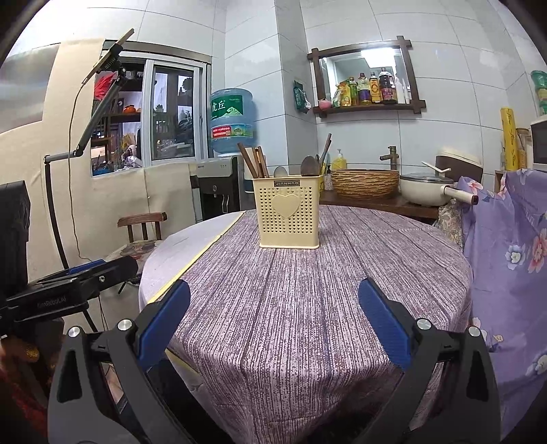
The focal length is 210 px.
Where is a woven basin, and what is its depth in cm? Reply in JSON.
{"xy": [359, 184], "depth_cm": 92.1}
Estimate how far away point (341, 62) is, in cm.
112.9
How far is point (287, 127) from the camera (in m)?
1.116
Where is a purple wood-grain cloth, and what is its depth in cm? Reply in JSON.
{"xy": [282, 344], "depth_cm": 19.8}
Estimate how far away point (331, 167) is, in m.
1.325
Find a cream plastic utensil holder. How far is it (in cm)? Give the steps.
Location: (287, 202)
Endpoints: (256, 211), (318, 212)
Apparent size = √((318 − 256)² + (212 − 211)²) = 62 px
Actual size ≈ 13.1 cm
Distance = focal length × actual size / apparent size = 210 × 13.1 / 62 = 44.4 cm
